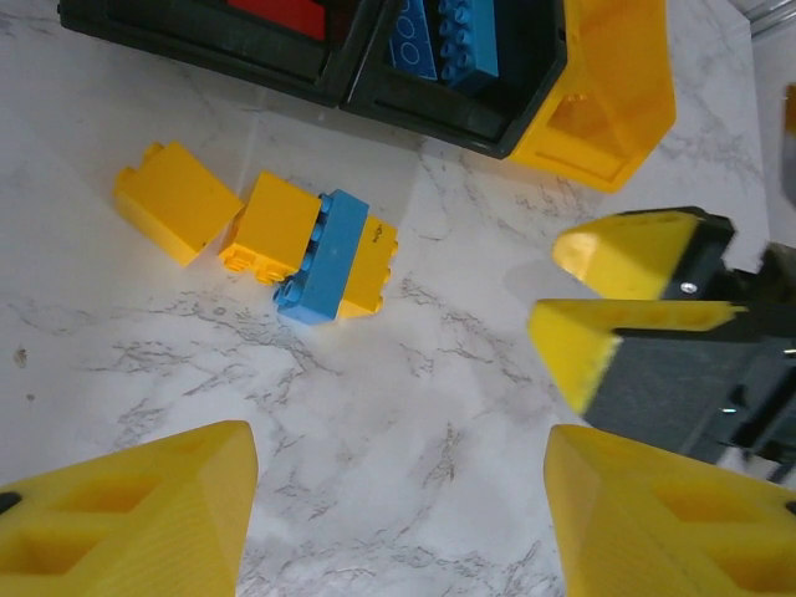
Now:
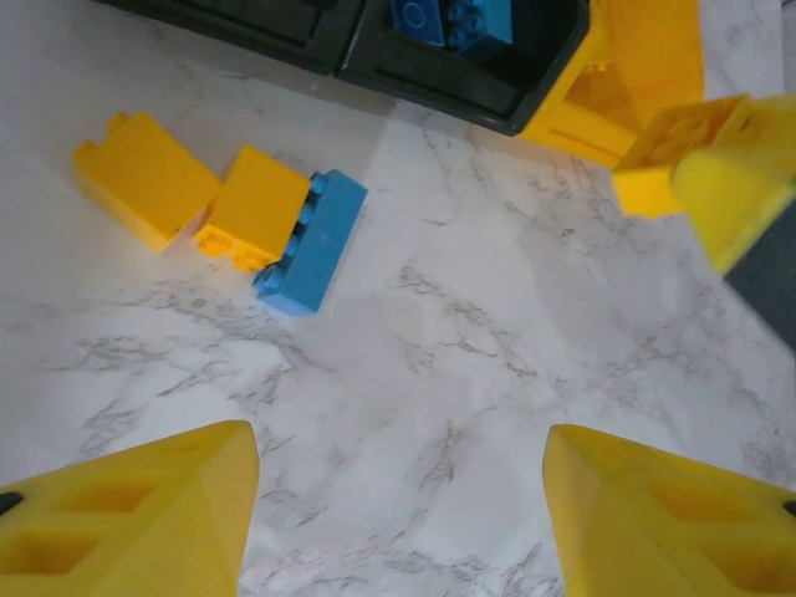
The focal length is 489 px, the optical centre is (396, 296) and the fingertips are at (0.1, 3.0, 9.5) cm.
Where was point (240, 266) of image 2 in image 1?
[262, 279]
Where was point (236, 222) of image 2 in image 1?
[258, 239]
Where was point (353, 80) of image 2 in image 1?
[356, 111]
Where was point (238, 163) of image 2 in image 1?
[258, 186]
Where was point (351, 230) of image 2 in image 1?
[357, 245]
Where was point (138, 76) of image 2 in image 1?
[168, 111]
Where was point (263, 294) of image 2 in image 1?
[283, 306]
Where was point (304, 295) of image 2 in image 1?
[321, 305]
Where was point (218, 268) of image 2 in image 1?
[237, 279]
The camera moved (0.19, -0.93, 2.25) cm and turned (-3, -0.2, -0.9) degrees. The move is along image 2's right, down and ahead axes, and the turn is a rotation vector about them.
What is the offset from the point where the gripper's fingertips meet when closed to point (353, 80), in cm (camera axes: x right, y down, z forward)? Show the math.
Match in image 1: (356, 111)
Lens distortion: small
Without the rotation = (356, 111) rotated by (3, 0.2, 0.9) degrees = (360, 81)
Parallax in x = 360 - 353 = 7 px, too small to triangulate
Estimated depth ~ 22.9 cm
Right of the camera = (x - centre x) * depth / focal length = (353 - 396) * 22.9 / 489 = -2.0 cm
Down from the camera = (y - centre y) * depth / focal length = (80 - 296) * 22.9 / 489 = -10.1 cm
Offset = (right, down, depth) - fingertips = (-2.0, -10.1, 22.9) - (0.1, 3.0, 9.5) = (-2.1, -13.1, 13.4) cm
Between the fingers? no
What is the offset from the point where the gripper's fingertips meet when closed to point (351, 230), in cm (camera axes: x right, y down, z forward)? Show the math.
Match in image 1: (357, 245)
Lens distortion: small, but the shift is too small to rely on once the turn is undone
Estimated depth ~ 25.6 cm
Right of the camera = (x - centre x) * depth / focal length = (351 - 396) * 25.6 / 489 = -2.4 cm
Down from the camera = (y - centre y) * depth / focal length = (230 - 296) * 25.6 / 489 = -3.5 cm
Offset = (right, down, depth) - fingertips = (-2.4, -3.5, 25.6) - (0.1, 3.0, 9.5) = (-2.5, -6.5, 16.1) cm
Between the fingers? no
